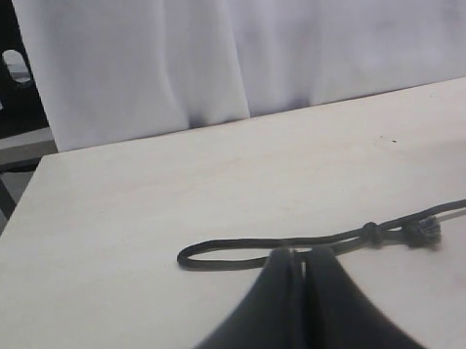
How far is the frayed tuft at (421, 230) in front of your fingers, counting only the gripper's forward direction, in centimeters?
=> 27.1 centimeters.
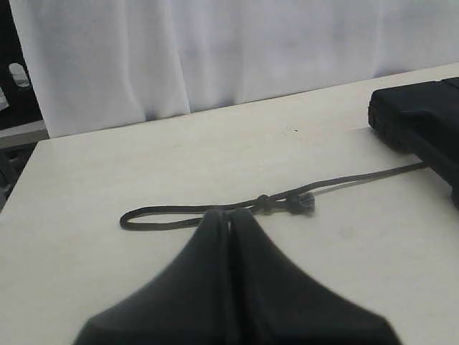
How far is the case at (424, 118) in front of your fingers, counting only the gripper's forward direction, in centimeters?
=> 32.3 centimeters.
